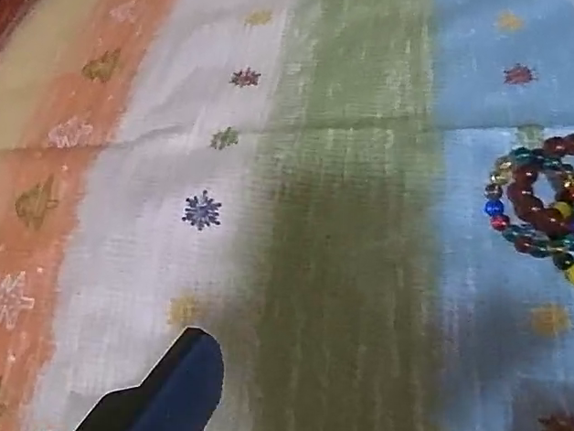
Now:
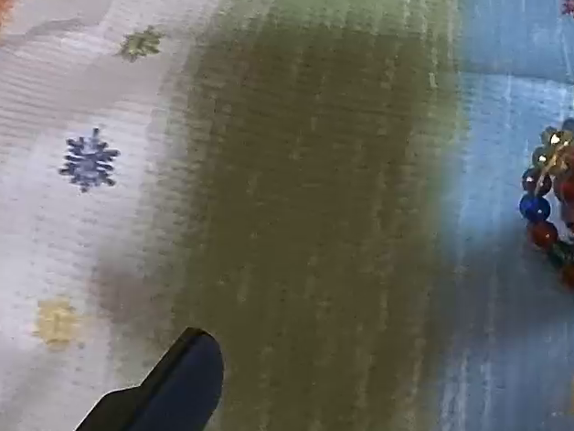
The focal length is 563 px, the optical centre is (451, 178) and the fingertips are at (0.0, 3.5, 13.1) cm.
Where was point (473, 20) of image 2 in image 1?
[443, 97]
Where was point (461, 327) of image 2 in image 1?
[451, 283]
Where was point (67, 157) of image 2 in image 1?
[186, 209]
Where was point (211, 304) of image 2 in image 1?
[290, 286]
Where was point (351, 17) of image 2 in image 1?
[362, 108]
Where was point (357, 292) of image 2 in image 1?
[383, 269]
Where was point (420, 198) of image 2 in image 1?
[417, 211]
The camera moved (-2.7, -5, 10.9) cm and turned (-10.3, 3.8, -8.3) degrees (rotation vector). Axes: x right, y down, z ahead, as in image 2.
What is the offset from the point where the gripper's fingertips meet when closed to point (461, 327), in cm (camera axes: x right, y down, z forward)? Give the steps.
In image 1: (451, 283)
Lens distortion: small
Without the rotation = (451, 283) rotated by (10.3, -3.8, 8.3) degrees = (406, 177)
Disparity in y = 177 - 327 = -150 px
Pixels from centre = 177 - 178 = -1 px
Depth = (focal length × move down - pixels from centre × move ahead) / disparity = (563 × (-5) - (-1) × 10.9) / (-150) = (-2815 - (-10.9)) / (-150) = -2804.1 / (-150) = 18.7 cm
Right of the camera = (x - centre x) × depth / focal length = (461 - 451) × 18.7 / 563 = 0.3 cm
Down from the camera = (y - centre y) × depth / focal length = (327 - 178) × 18.7 / 563 = 4.9 cm
From the fingertips = (right, down, depth) - fingertips = (0.3, 4.9, 18.7) - (0.0, 3.5, 13.1) = (0.3, 1.4, 5.6) cm
Between the fingers? no
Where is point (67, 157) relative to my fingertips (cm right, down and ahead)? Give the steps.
In image 1: (186, 209)
Lens distortion: noticeable, but triangulation still works here
Without the rotation = (186, 209) rotated by (10.3, -3.8, 8.3) degrees = (141, 64)
Disparity in y = 64 - 157 = -93 px
Pixels from centre = 64 - 178 = -114 px
Depth = (focal length × move down - pixels from centre × move ahead) / disparity = (563 × (-5) - (-114) × 10.9) / (-93) = (-2815 - (-1242.6)) / (-93) = -1572.4 / (-93) = 16.9 cm
Right of the camera ≈ -13.9 cm
Down from the camera ≈ -0.8 cm
From the fingertips = (right, down, depth) - fingertips = (-13.9, -0.8, 16.9) - (0.0, 3.5, 13.1) = (-13.9, -4.3, 3.8) cm
Between the fingers? no
